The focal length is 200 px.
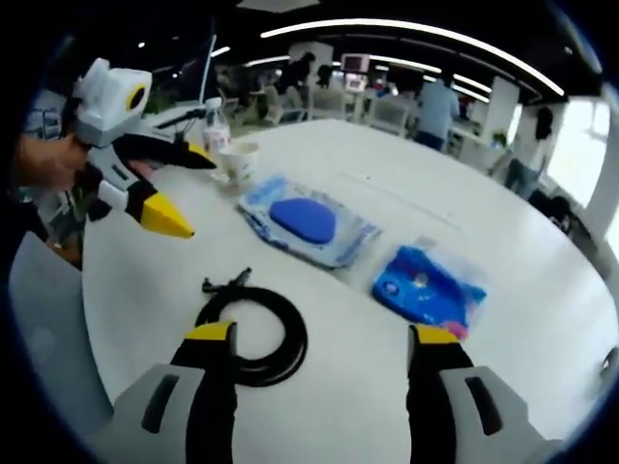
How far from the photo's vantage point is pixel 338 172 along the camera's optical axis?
17.78 inches

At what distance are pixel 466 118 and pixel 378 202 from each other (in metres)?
5.677

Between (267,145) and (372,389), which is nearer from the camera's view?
(372,389)

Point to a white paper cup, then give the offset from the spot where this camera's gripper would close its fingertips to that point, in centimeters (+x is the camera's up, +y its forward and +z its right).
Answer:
(238,159), offset (18.0, 17.9, -14.3)

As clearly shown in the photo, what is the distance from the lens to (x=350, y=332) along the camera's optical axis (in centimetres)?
18.7

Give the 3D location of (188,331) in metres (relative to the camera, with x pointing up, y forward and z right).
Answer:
(-0.101, 0.165, -0.136)

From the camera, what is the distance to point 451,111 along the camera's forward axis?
1.698m

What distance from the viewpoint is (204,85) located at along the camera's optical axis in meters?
0.416

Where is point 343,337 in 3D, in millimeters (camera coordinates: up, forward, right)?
(-101, 182, 25)

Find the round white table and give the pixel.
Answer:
(542,319)

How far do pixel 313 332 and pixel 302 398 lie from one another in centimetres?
6.9

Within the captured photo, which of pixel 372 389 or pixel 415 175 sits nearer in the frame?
pixel 372 389

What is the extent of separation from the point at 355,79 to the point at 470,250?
11.568 feet

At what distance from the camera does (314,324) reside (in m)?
0.192

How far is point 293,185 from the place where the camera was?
359 mm

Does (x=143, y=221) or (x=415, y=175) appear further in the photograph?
(x=415, y=175)

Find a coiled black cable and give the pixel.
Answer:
(252, 334)

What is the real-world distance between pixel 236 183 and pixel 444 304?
37.0 cm

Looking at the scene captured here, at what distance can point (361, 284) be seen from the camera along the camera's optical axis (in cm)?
23.1

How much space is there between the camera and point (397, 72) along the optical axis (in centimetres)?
224.6
